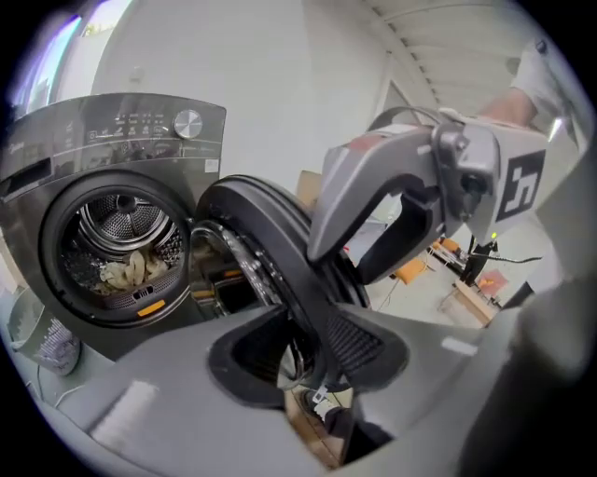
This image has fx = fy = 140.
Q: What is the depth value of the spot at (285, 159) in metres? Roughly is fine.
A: 1.00
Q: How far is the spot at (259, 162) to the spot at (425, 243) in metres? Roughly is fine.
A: 1.07
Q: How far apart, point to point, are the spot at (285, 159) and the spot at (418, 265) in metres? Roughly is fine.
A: 1.45
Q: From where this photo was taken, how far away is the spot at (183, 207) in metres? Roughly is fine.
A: 0.29
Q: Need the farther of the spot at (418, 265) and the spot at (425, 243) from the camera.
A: spot at (418, 265)
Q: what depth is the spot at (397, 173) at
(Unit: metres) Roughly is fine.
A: 0.06
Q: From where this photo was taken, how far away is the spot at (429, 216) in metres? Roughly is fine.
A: 0.08
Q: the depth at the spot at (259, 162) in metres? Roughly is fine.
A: 0.92
